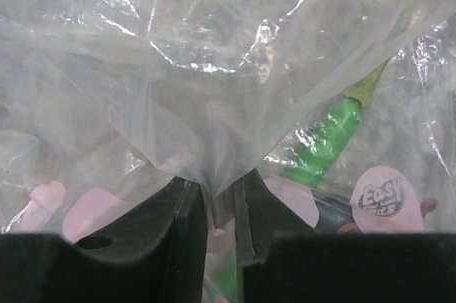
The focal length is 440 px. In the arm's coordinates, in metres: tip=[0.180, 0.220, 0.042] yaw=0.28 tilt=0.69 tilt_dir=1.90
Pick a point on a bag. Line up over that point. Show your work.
Bag: pixel (155, 22)
Where the gripper would land: (227, 140)
Offset right in the image ≈ -0.029 m
Offset up in the image ≈ 0.049 m
Image right, in the arm's axes = (cos(yaw), sin(yaw)) = (cos(0.28), sin(0.28)) = (0.961, 0.276)
Image up, in the arm's axes = (-sin(yaw), cos(yaw)) = (-0.276, 0.961)
Move = offset right · image right + offset up · image up = -0.029 · (0.961, 0.276) + 0.049 · (-0.276, 0.961) = (-0.041, 0.039) m
New position = tip + move = (0.180, 0.220) + (-0.041, 0.039) = (0.139, 0.259) m
Distance to move = √((-0.041)² + 0.039²) = 0.057 m
Lined up to begin with (within 0.02 m)? 0.057 ≥ 0.02, so no
